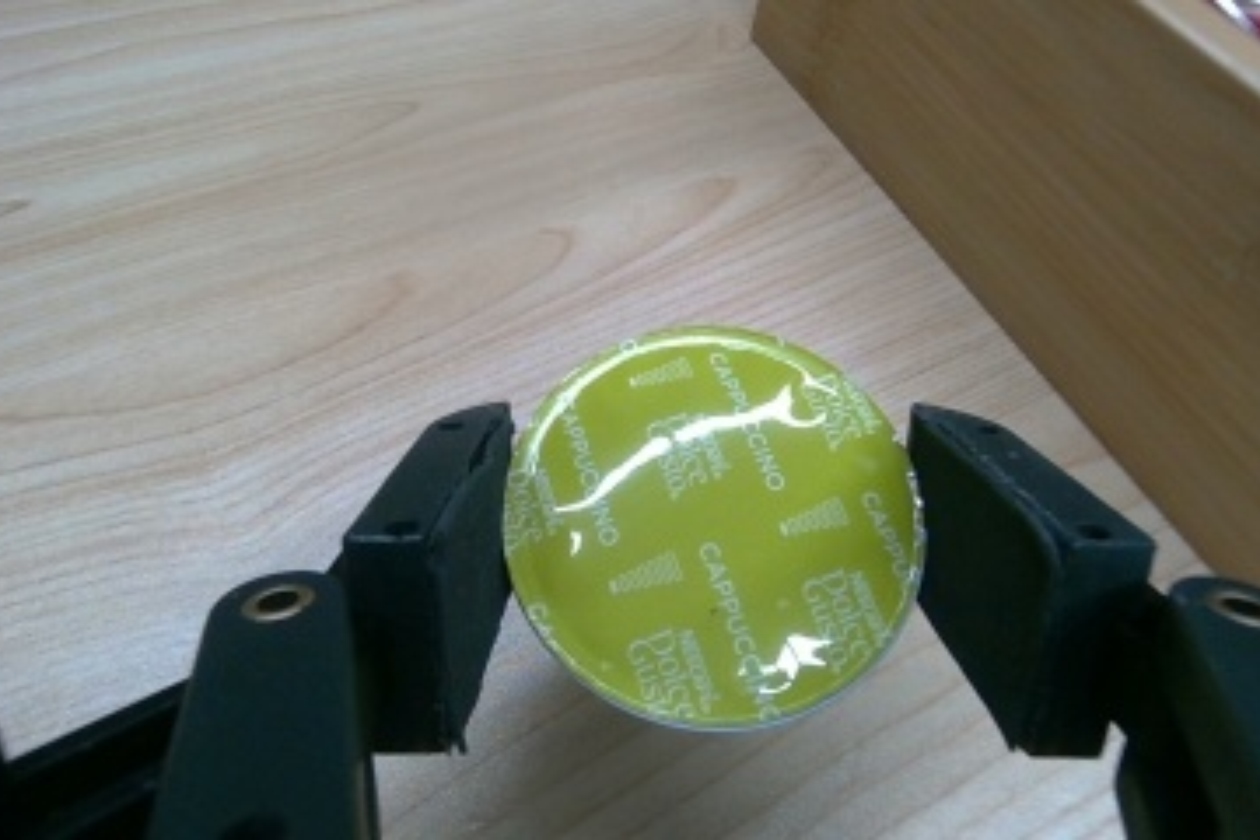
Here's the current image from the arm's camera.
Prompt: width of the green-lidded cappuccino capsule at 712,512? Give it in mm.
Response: ~47 millimetres

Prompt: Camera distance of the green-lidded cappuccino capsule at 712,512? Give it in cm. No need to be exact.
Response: ~8 centimetres

